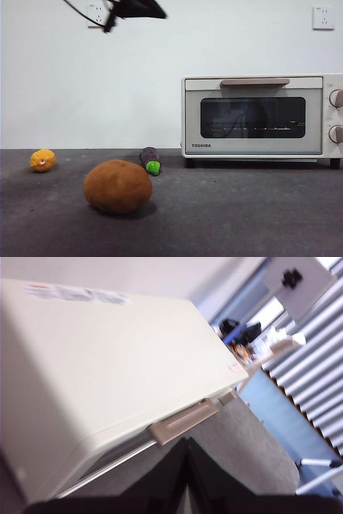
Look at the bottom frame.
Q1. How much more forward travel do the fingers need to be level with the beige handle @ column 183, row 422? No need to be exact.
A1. The beige handle @ column 183, row 422 is 19 cm ahead.

